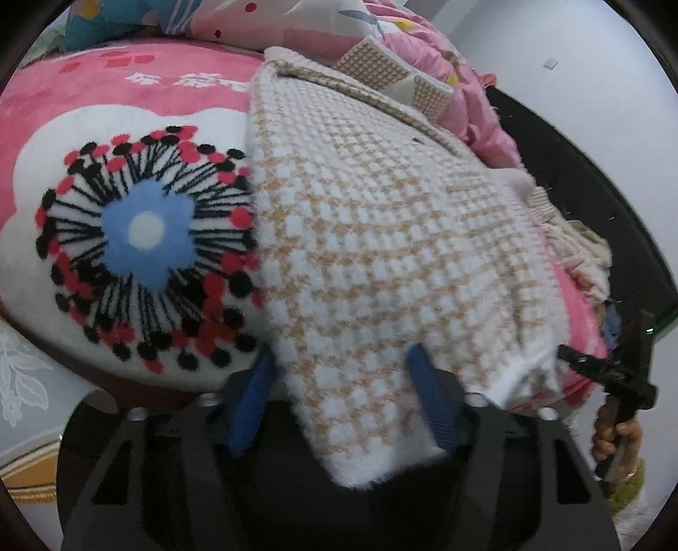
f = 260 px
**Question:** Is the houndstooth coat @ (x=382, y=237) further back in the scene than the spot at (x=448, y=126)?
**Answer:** no

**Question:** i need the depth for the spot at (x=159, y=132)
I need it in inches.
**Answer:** 3.4 in

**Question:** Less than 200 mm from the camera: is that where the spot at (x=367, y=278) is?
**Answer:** yes

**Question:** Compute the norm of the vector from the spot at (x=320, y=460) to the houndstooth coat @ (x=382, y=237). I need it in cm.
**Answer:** 9.7 cm

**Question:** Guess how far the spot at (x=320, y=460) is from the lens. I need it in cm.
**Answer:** 8.8 cm

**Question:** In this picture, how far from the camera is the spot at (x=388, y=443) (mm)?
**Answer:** 93 mm

